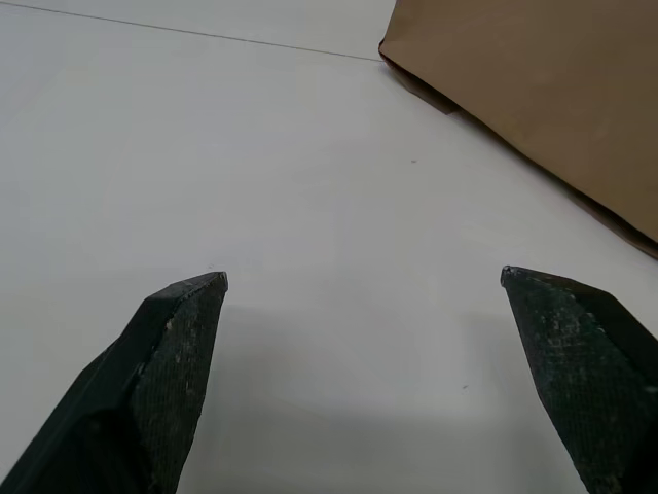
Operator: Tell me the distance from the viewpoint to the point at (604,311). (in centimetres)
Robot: 7.0
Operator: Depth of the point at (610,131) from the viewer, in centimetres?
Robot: 15.6
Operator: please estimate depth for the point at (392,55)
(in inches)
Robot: 9.0
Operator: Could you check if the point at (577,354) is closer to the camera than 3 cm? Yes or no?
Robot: No.
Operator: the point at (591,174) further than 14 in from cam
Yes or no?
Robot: No.
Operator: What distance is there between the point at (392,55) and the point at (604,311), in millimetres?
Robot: 200
